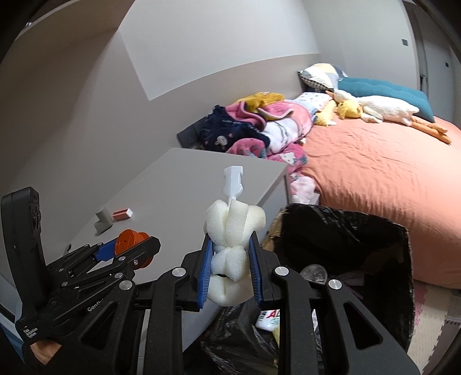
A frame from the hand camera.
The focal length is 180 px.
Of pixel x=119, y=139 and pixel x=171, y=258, pixel x=171, y=258 is lower.
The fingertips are 11.4 cm off the work surface.
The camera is 22.2 cm above the work surface.
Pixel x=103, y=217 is 4.0 cm above the work surface.
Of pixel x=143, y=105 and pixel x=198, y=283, pixel x=198, y=283 is lower.
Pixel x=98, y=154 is 16.1 cm above the work surface.
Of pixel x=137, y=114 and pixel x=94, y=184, pixel x=137, y=114 is higher.
